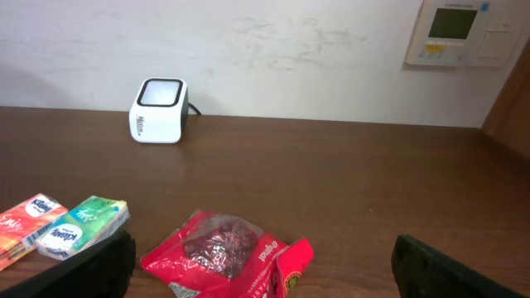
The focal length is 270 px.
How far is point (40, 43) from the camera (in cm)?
54.8
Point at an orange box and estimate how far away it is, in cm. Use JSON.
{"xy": [26, 220], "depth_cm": 28.1}
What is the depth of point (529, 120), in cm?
53.8
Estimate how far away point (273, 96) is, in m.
0.608
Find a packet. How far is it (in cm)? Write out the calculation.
Pixel: (219, 260)
Endpoints: (146, 254), (313, 254)
Size in pixels = 313 - 146 = 167 px
Real size ≈ 16.8 cm
Depth = focal length × real size / size in pixels = 270 × 16.8 / 167 = 27.2 cm
